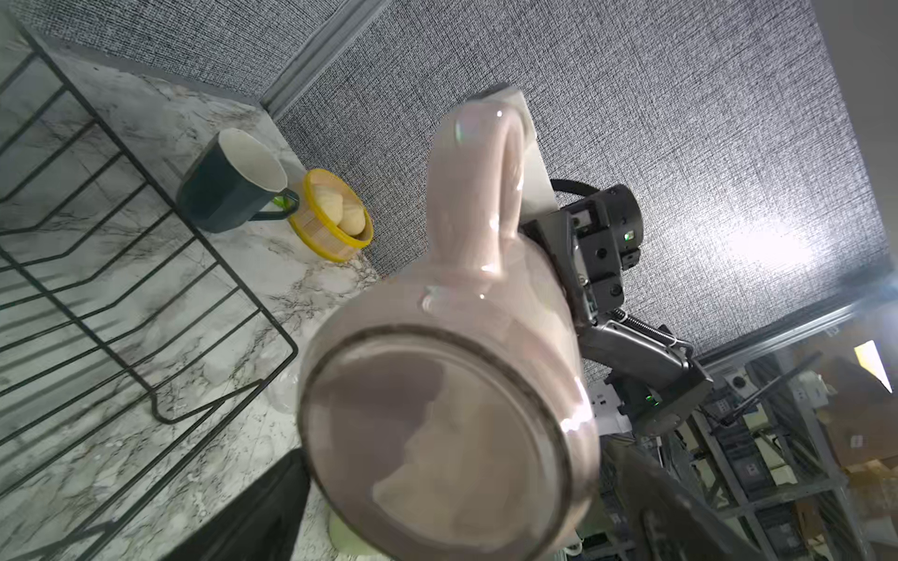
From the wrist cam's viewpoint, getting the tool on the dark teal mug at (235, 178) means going up.
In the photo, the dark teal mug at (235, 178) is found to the left of the gripper.
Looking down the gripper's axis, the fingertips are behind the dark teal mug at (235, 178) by 300 mm.
